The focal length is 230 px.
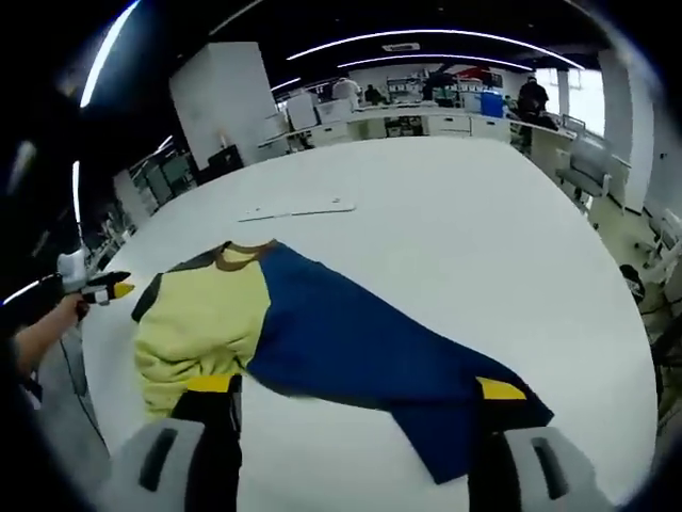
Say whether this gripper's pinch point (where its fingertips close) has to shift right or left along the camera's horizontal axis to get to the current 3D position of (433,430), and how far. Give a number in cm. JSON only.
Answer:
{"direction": "right", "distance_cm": 4.4}

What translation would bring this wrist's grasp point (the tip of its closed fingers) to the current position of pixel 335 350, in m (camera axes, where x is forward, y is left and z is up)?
(0.055, 0.025, -0.009)

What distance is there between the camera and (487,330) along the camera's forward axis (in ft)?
0.564

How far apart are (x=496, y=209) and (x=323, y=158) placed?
0.609 m

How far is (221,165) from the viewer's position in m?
2.044

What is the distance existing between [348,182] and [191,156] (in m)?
2.984

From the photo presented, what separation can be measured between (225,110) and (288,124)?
0.789 meters

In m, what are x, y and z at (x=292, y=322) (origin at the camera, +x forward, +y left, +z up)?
(0.211, 0.057, -0.047)

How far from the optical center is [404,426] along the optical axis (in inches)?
5.14

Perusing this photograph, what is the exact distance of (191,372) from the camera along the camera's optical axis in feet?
0.540

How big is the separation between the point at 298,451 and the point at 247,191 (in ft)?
2.344

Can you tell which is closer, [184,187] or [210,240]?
[210,240]

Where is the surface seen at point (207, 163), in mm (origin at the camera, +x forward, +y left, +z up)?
(2145, 1805, 1385)

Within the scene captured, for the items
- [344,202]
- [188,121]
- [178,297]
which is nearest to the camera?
[178,297]

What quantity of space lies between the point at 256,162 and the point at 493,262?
2.720 m

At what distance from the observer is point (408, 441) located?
125mm

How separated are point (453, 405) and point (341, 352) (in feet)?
0.327

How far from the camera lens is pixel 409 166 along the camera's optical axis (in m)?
0.485

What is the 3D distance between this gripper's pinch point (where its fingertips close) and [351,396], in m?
0.048

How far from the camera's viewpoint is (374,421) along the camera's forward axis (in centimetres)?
14.2

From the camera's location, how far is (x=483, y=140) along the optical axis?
0.629 m

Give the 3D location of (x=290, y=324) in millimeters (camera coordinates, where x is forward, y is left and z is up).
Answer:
(208, 59, -49)

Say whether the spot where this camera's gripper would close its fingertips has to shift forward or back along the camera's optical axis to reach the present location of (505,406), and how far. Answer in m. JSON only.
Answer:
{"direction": "back", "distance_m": 0.067}

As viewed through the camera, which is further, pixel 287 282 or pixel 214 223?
pixel 214 223

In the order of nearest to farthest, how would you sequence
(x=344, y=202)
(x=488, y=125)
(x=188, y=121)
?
(x=344, y=202), (x=488, y=125), (x=188, y=121)

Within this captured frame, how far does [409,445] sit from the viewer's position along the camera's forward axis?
0.122 meters

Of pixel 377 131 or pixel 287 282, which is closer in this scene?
pixel 287 282
